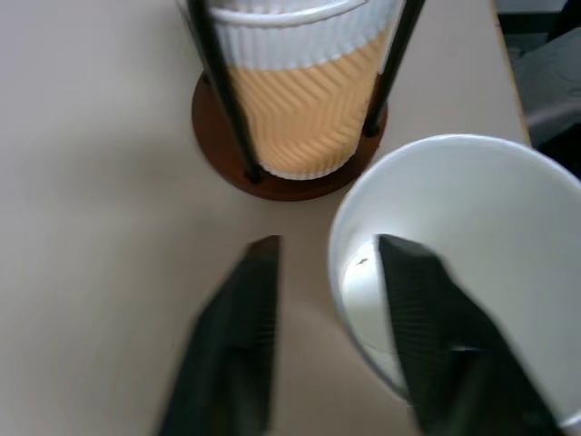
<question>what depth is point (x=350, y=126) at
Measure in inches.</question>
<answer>~5.7 inches</answer>
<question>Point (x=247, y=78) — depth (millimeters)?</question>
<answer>~110 millimeters</answer>
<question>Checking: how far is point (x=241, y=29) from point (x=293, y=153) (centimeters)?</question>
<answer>~6.4 centimeters</answer>
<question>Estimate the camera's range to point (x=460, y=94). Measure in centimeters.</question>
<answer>~19.9 centimeters</answer>
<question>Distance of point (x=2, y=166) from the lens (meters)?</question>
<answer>~0.195 meters</answer>
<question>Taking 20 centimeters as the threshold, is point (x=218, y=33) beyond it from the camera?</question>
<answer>no</answer>
